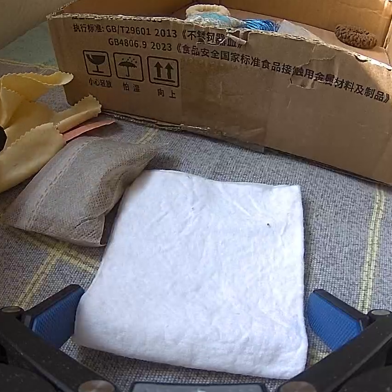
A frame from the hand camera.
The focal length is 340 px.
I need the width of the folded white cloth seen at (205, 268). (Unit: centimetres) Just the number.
9.5
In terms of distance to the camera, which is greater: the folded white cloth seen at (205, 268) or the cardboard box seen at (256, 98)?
cardboard box
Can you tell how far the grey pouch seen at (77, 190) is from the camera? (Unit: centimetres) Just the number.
16.7
